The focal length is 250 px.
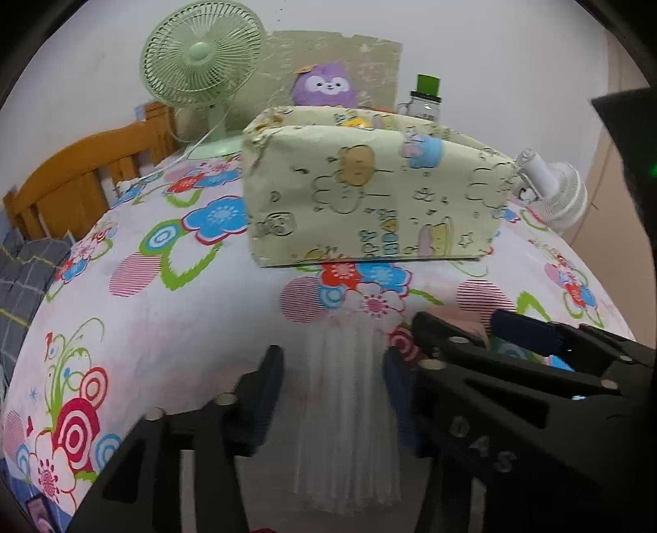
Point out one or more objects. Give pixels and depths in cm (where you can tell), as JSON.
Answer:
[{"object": "floral bedsheet", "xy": [173, 312], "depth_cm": 14.5}, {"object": "clear plastic packet", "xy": [349, 418]}]

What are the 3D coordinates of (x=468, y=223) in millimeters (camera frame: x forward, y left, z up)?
(167, -104, 48)

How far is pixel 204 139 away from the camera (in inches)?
14.98

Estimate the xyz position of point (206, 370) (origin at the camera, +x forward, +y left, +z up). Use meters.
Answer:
(0.120, 0.068, -0.046)

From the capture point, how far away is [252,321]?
5.74 inches

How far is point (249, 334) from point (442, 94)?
2.431ft

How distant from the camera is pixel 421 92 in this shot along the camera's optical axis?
39.6 cm

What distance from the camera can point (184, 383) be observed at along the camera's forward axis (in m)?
0.113

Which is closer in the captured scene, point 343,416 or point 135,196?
point 343,416

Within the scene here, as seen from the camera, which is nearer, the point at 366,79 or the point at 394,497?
the point at 394,497

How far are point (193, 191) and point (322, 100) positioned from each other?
1.052 feet

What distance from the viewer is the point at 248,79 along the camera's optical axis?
306 mm

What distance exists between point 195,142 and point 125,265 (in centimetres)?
38.3

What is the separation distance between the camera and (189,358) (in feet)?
0.405

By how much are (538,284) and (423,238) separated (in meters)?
0.142

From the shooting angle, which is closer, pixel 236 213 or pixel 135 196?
pixel 236 213

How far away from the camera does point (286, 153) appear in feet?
0.371

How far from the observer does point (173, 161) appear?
385mm
